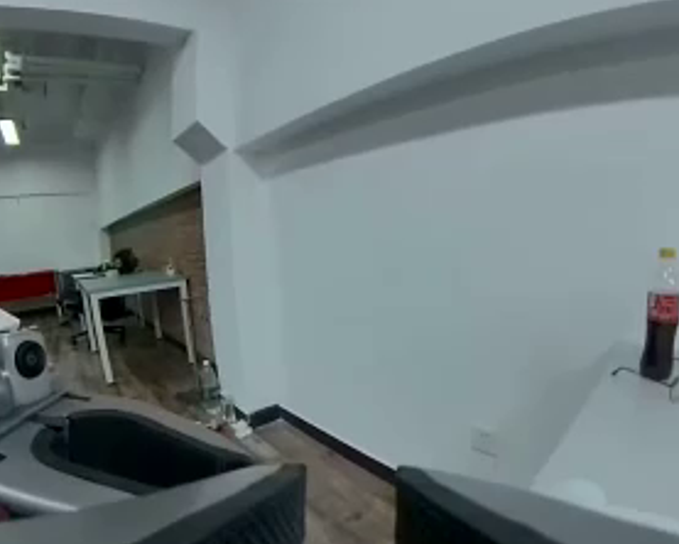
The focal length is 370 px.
Is the separation between the spot at pixel (35, 175) and the camera under 1000 centimetres? Answer yes or no.
=> yes
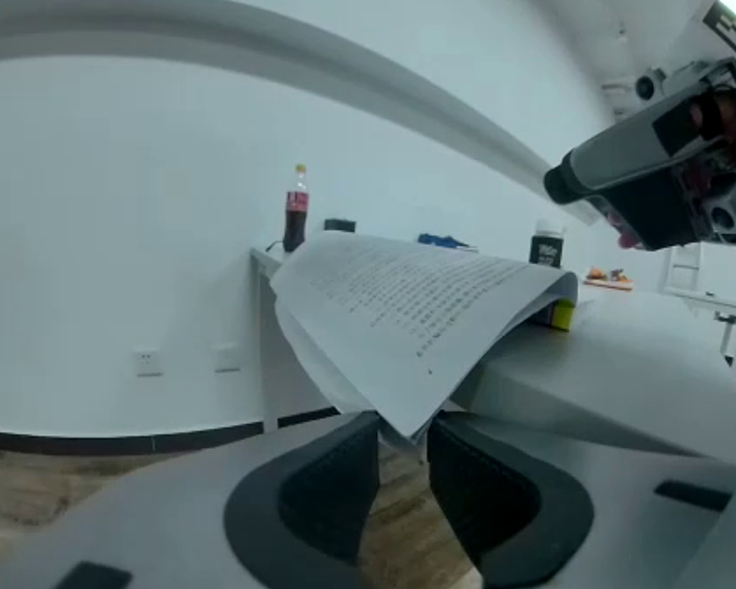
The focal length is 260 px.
Is the separation between the spot at pixel (543, 334) and the camera under 6 centimetres? Answer yes or no.
=> no
